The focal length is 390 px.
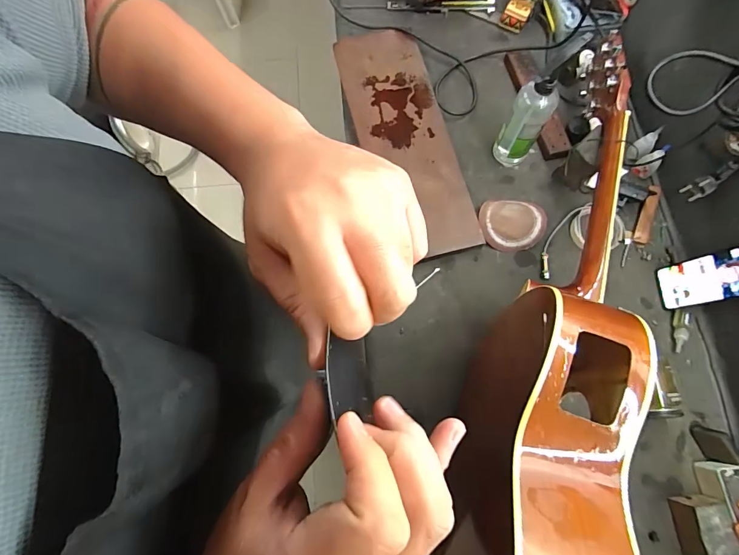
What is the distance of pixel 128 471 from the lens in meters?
0.15

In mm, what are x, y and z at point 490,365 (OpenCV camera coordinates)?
(201, 147, 651)

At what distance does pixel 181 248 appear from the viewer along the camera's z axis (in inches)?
10.20

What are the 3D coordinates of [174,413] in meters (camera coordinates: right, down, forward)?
(-0.090, 0.063, 0.181)

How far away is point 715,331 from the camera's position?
65.4cm

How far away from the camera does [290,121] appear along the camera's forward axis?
25.1 centimetres

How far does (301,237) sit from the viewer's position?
0.17 meters

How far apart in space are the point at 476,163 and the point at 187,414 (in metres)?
0.73

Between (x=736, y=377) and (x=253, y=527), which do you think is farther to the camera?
(x=736, y=377)

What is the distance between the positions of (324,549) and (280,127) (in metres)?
0.22

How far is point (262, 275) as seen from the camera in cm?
21.0

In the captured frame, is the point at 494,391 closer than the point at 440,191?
Yes

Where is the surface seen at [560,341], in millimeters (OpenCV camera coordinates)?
(192, 64, 393)

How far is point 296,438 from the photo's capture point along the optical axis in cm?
19.3

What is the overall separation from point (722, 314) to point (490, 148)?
488 millimetres

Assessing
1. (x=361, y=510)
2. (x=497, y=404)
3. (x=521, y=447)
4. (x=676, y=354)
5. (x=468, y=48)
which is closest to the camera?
(x=361, y=510)

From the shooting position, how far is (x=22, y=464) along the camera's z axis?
0.16m

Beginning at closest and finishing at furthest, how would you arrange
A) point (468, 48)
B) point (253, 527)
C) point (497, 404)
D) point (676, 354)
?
1. point (253, 527)
2. point (497, 404)
3. point (676, 354)
4. point (468, 48)

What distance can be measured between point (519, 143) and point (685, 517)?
0.64m

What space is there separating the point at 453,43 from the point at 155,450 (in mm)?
940

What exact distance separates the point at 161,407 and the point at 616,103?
2.472ft

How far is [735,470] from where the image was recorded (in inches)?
23.24

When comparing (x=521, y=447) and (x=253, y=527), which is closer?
(x=253, y=527)
